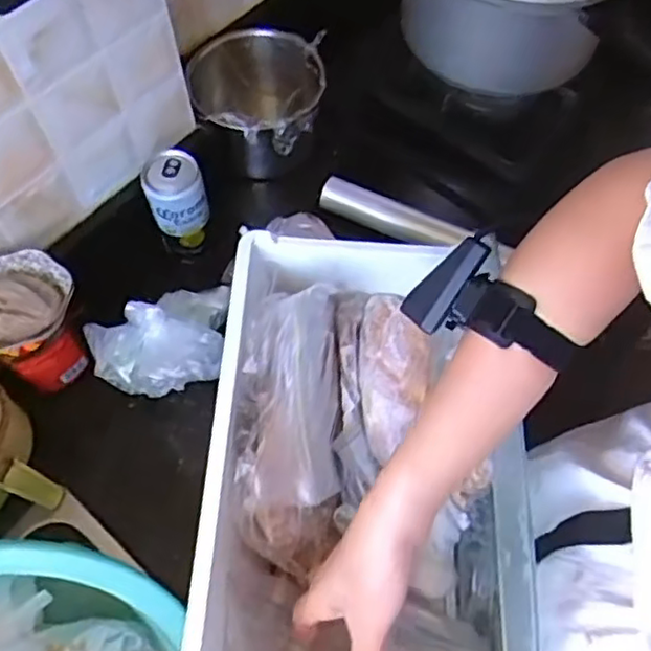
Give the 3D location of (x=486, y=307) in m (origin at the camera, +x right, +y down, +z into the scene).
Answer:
(0.099, -0.012, 0.419)

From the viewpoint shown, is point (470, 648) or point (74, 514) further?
point (74, 514)

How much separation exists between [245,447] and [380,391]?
0.139 meters

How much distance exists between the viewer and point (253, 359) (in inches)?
20.03

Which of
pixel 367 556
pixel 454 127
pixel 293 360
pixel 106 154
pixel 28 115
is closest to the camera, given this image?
pixel 367 556

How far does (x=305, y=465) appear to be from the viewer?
0.521 metres

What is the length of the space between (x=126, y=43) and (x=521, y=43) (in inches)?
15.72

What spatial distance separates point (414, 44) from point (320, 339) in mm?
446

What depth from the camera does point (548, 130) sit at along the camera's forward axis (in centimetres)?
84.0

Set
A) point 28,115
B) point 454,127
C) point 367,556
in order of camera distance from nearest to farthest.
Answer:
point 367,556
point 28,115
point 454,127

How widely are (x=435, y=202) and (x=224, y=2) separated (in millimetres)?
348

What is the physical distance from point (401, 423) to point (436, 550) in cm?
14.1

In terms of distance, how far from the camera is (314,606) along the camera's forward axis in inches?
18.20

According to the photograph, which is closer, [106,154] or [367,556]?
[367,556]

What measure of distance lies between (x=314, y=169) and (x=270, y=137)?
4.62 inches

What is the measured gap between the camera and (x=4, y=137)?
55.4cm

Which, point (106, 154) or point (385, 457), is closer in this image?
point (385, 457)

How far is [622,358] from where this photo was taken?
0.625m

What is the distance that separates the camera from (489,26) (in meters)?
0.686

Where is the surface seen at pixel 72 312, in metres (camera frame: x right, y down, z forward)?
(-0.270, -0.016, 0.746)

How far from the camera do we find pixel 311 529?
57.8 centimetres

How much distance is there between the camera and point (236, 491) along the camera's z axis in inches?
19.19

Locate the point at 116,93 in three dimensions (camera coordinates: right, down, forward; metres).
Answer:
(-0.192, -0.214, 0.623)
